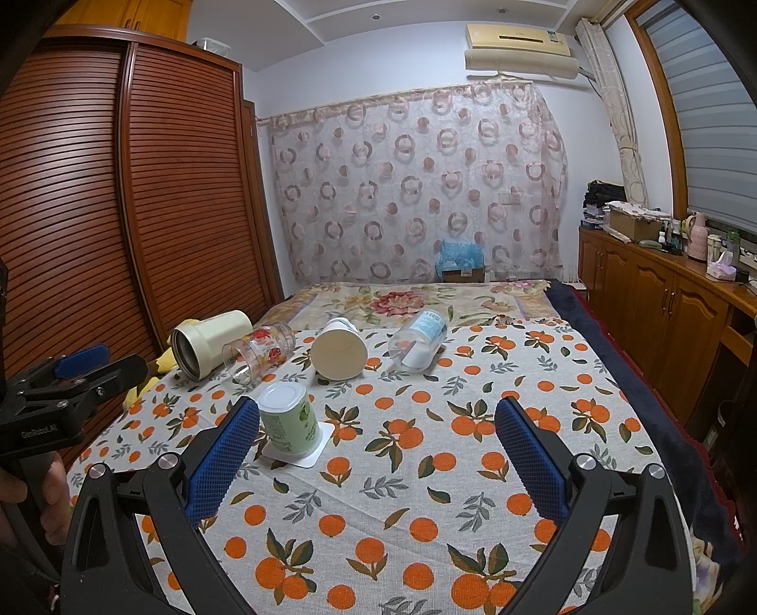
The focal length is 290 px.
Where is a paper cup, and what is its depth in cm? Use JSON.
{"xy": [337, 351], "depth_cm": 35.9}
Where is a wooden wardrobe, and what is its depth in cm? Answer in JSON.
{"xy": [135, 227], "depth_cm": 68.5}
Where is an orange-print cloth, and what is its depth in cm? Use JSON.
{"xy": [414, 509], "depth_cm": 18.8}
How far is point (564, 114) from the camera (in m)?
1.455
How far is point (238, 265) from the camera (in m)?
1.271
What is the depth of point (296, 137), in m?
2.002
